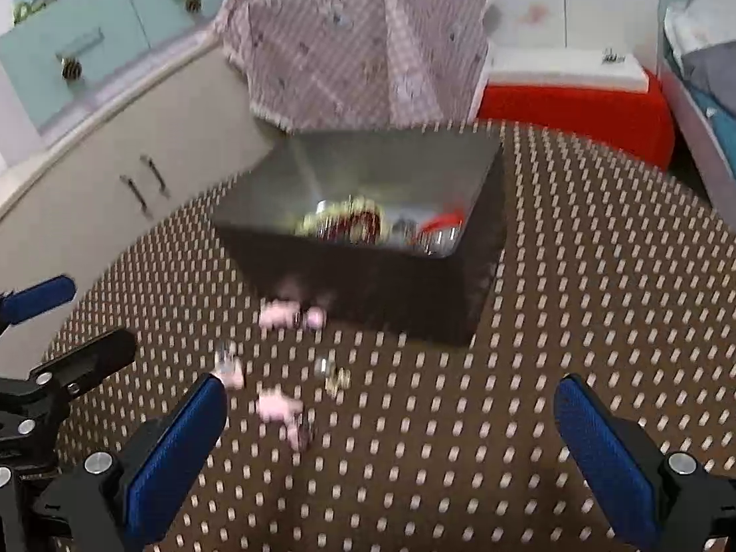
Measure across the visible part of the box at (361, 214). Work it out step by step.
Real span ≈ 11.4 cm
Edges: (340, 320), (378, 131)
Apparent span = √((378 - 340)² + (320 - 131)²) = 193 px
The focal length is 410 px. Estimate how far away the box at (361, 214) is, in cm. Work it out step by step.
Depth = focal length · real span / apparent span = 410 · 11.4 / 193 = 24.2 cm
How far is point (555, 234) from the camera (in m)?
0.24
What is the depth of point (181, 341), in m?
0.24
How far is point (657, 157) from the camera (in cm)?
115.8
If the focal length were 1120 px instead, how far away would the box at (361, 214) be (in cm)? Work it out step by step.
Depth = focal length · real span / apparent span = 1120 · 11.4 / 193 = 66.2 cm
